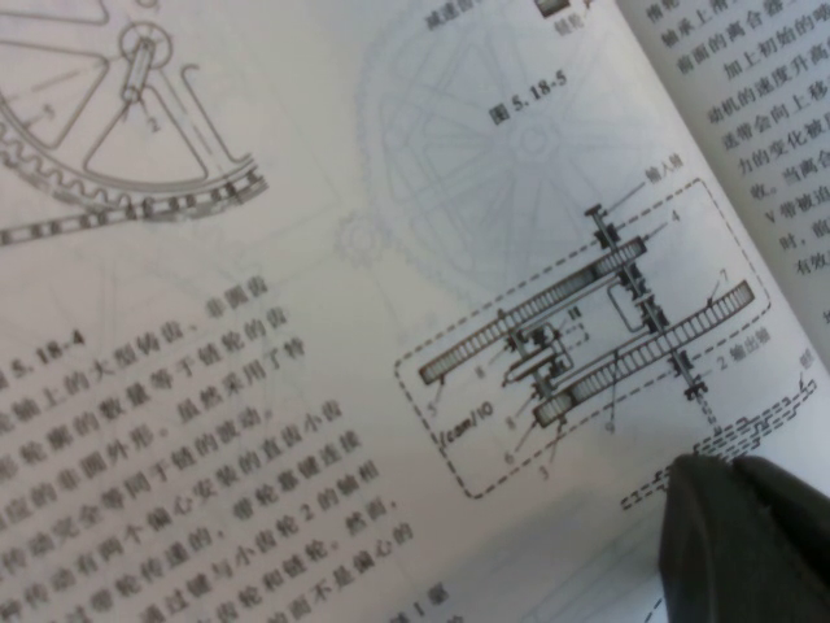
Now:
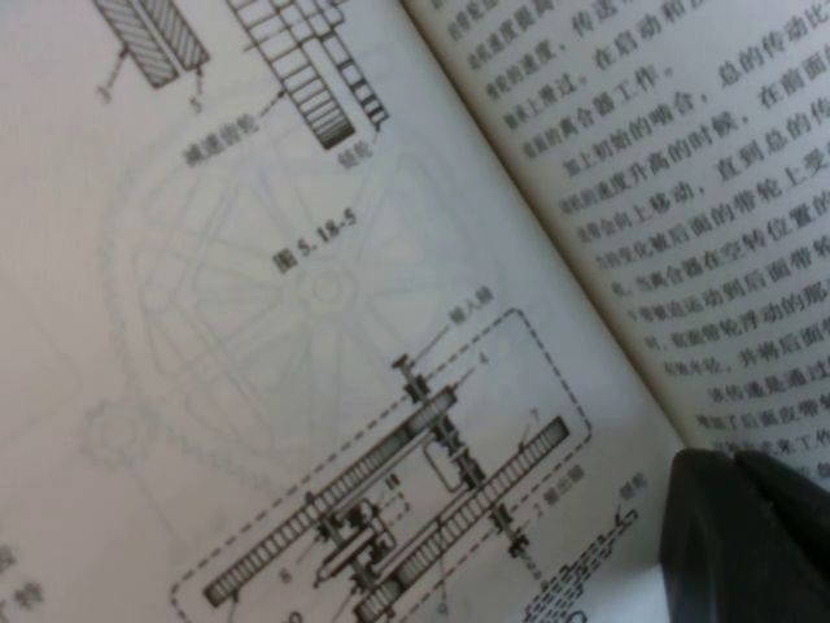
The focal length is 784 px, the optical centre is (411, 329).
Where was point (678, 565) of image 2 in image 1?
on the gripper
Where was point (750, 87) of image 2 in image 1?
out of view
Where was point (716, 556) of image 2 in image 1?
on the gripper
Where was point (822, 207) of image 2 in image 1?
out of view
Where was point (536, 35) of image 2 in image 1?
out of view
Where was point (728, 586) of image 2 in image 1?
on the gripper
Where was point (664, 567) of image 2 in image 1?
on the gripper
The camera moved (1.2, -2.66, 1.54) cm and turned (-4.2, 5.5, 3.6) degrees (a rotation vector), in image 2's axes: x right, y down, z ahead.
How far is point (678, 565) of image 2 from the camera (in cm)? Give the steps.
Same point in image 1: it moves with the camera, so can't triangulate
Estimated depth ~ 10.0 cm
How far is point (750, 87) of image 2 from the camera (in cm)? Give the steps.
Same point in image 1: out of view, so can't triangulate
Estimated depth ~ 9.7 cm
